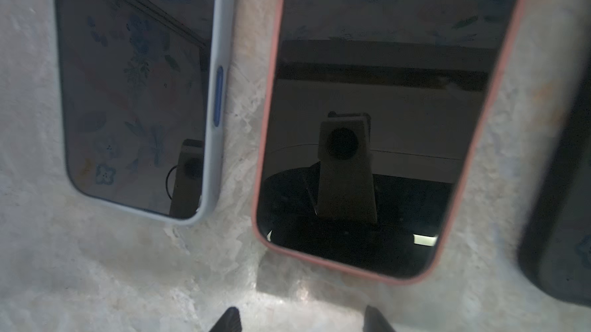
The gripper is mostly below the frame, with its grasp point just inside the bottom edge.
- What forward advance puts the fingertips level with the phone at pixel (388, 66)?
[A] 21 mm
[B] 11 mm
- A
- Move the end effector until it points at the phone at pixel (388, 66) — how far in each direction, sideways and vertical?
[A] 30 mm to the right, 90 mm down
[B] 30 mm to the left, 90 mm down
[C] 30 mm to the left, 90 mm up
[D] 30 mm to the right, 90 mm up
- D
